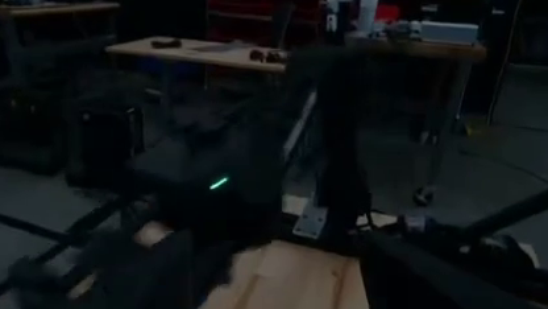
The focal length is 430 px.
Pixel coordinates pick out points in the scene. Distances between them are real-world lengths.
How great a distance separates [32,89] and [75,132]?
1.752 feet

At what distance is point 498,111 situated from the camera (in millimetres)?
4706

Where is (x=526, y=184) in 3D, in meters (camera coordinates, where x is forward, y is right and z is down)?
(3.098, 1.762, 0.213)

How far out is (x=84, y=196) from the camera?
101.58 inches

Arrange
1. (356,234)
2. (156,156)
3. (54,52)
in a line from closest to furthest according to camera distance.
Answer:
(156,156), (356,234), (54,52)

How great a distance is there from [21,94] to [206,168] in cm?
292.7

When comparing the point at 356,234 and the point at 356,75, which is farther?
the point at 356,234

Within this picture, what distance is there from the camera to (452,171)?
321.1 centimetres

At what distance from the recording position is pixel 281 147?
415mm

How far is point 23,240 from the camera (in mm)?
2102

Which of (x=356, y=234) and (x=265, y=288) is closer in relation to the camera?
(x=265, y=288)

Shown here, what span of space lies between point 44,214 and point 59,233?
0.802ft

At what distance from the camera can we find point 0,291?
5.713ft

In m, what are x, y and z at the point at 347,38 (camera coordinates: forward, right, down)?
(2.631, 0.432, -0.687)

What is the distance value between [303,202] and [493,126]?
12.830 feet

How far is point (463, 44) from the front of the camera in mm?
2493

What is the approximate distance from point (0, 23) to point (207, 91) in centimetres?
180.8

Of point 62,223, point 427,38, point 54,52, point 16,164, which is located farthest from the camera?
point 54,52

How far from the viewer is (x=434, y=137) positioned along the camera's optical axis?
327.2 centimetres

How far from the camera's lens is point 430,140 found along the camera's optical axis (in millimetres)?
3360

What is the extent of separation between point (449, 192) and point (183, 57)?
2.030 metres

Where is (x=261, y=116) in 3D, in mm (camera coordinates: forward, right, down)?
(437, -14, -38)

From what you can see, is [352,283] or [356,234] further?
[356,234]
